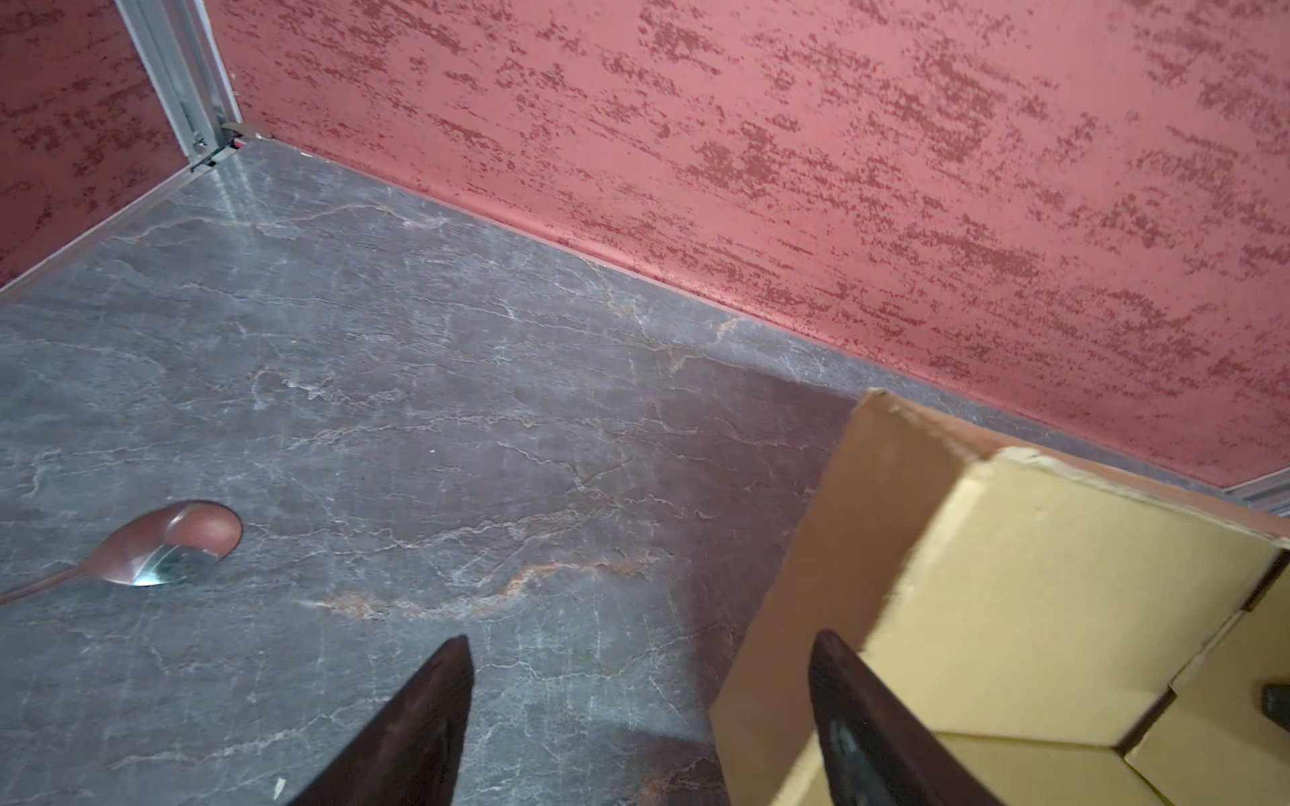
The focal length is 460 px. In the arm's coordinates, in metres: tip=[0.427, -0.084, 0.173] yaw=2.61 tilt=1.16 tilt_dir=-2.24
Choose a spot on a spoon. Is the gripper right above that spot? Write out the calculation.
Spoon: pixel (175, 541)
Going straight down, the gripper lands at: (531, 733)
Gap right in the image: about -0.174 m
Gap up in the image: about 0.065 m
Image right, in the arm's axes = (cos(yaw), sin(yaw)) = (cos(2.61), sin(2.61)) = (-0.862, 0.507)
Image up, in the arm's axes = (-sin(yaw), cos(yaw)) = (-0.507, -0.862)
Move = gap right * image right + gap up * image up = -0.174 * (-0.862, 0.507) + 0.065 * (-0.507, -0.862) = (0.117, -0.144) m
Goal = tip + move = (0.427, -0.084) + (0.117, -0.144) = (0.544, -0.228) m
Length of the move = sqrt(0.117^2 + (-0.144)^2) = 0.186 m
Lined up (within 0.02 m)? 0.186 >= 0.02, so no
